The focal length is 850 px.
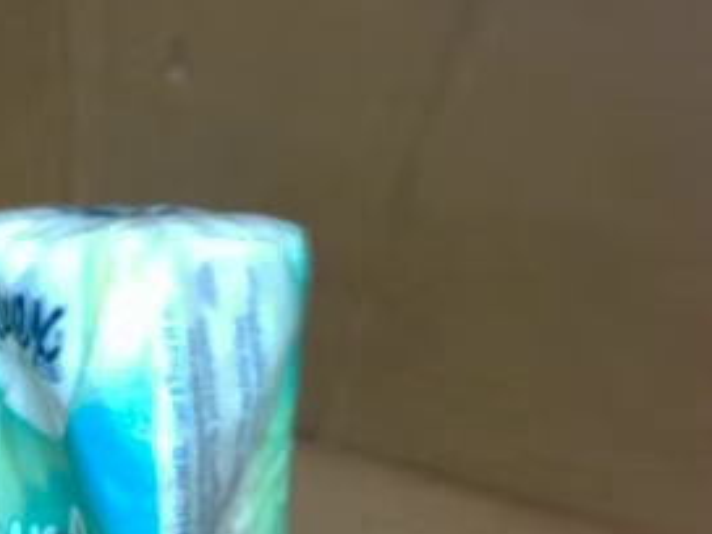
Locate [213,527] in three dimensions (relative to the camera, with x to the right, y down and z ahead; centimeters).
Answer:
(-1.6, 2.9, 9.1)

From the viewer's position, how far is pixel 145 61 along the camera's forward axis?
324 mm

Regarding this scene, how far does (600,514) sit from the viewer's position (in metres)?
0.473

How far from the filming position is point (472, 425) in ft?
1.443

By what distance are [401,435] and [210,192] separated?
17.6 centimetres

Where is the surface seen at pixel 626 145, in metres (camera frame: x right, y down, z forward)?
(0.090, -0.041, 0.317)

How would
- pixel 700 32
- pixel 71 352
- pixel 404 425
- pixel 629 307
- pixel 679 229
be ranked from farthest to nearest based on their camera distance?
pixel 404 425, pixel 629 307, pixel 679 229, pixel 700 32, pixel 71 352

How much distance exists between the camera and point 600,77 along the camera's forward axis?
300 millimetres

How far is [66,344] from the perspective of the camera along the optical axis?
0.087 metres

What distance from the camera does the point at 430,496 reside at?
1.573ft

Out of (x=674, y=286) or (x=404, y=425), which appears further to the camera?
(x=404, y=425)

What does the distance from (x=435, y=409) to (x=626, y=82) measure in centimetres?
19.5

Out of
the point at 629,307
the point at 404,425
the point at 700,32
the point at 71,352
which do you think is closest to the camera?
the point at 71,352

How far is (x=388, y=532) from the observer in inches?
18.12

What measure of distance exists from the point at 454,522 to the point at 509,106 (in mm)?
253

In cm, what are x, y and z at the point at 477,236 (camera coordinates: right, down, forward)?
(4.6, -1.1, 35.6)

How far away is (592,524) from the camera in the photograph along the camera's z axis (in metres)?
0.481

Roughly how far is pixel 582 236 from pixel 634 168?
0.114ft

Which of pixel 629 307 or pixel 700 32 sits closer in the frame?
pixel 700 32

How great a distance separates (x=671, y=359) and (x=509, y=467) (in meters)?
0.110

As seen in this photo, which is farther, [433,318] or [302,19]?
[433,318]

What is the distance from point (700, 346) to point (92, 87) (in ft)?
0.882

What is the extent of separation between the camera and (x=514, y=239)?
35.4 cm
